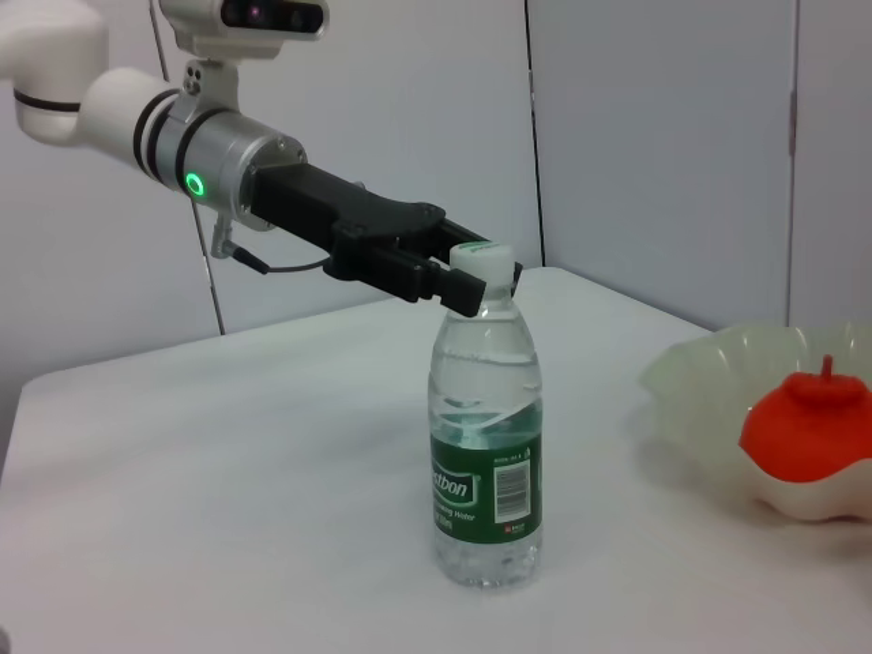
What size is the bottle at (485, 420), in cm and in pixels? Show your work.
Actual size ≈ 18.8 cm
Endpoints: (485, 243), (485, 587)
Size in the image = 587 - 243 = 344 px
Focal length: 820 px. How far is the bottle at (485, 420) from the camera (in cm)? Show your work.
Distance from the camera = focal length * actual size / size in the image = 820 * 18.8 / 344 = 44.8 cm
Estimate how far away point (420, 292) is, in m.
0.401
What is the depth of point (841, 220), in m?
0.609
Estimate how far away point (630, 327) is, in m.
0.795
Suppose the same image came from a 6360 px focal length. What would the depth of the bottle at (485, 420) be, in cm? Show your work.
Distance from the camera = focal length * actual size / size in the image = 6360 * 18.8 / 344 = 347.6 cm
